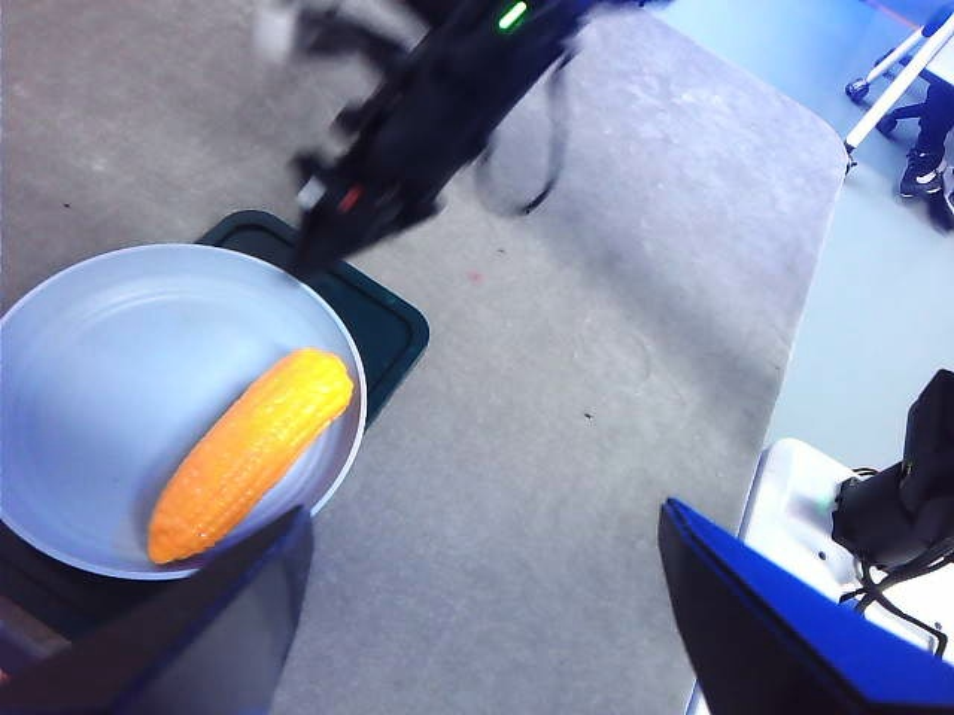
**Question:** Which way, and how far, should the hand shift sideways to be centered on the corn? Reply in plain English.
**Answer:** 125mm to the left, approximately.

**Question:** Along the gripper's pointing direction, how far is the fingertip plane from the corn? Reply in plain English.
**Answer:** Around 216mm forward.

